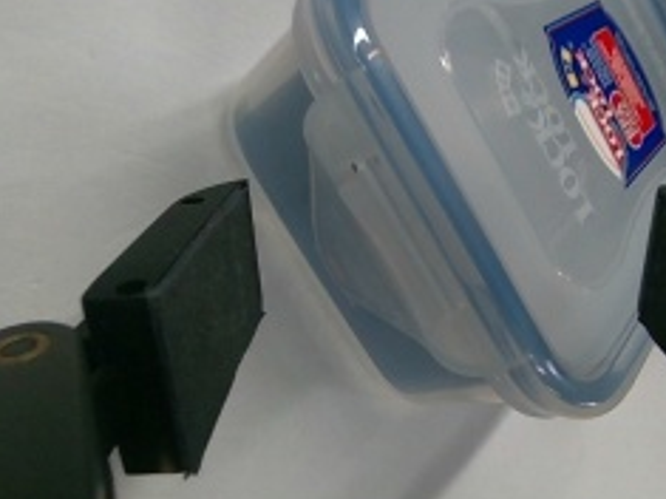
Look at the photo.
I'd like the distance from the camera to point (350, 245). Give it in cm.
Approx. 11.8 centimeters

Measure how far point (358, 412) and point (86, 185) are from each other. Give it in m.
Approx. 0.069 meters

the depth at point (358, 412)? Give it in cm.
Approx. 13.3 centimeters

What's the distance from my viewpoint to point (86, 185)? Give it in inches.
Approx. 4.5 inches

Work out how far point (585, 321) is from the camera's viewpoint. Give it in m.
Approx. 0.101 meters

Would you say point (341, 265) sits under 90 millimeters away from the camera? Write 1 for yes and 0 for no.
0

